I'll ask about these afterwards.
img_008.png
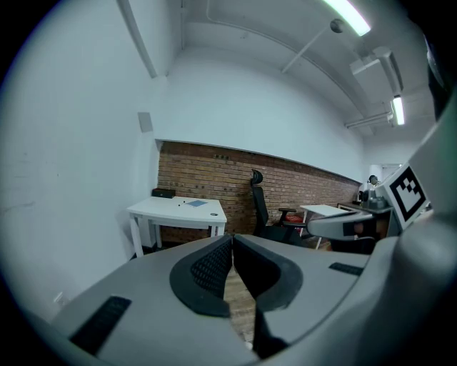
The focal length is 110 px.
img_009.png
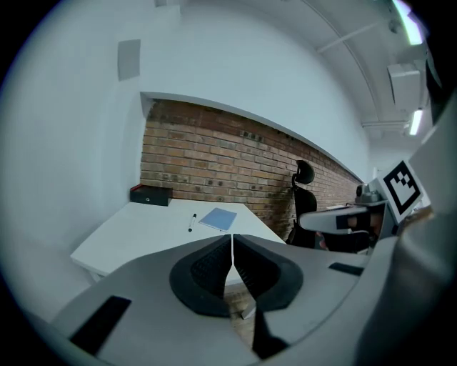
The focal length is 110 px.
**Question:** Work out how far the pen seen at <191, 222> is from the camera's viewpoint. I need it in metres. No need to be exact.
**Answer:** Close to 0.5m.

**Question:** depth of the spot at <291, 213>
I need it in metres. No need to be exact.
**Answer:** The spot at <291, 213> sits about 1.1m away.

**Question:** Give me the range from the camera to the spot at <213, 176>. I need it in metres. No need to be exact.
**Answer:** 0.8m.

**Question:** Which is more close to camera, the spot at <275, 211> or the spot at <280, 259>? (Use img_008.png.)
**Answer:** That's the spot at <280, 259>.

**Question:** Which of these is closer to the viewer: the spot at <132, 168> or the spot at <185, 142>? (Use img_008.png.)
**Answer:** The closer one is the spot at <132, 168>.

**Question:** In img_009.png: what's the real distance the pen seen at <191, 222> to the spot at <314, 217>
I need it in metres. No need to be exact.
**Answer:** Around 0.5m, point to point.

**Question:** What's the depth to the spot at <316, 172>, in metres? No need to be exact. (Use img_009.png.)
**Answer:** I'd say 1.2m.

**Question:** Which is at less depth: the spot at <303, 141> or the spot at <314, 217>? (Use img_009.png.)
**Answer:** It's the spot at <314, 217>.

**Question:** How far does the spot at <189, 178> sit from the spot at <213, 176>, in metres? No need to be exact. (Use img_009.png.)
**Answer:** Just about 0.2m.

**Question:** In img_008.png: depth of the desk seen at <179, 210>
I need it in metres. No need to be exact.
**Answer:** About 0.8m from the camera.

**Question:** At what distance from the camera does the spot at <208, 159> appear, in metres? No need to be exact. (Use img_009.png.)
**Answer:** 0.8m or so.

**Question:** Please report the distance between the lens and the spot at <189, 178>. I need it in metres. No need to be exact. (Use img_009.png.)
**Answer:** Close to 0.7m.

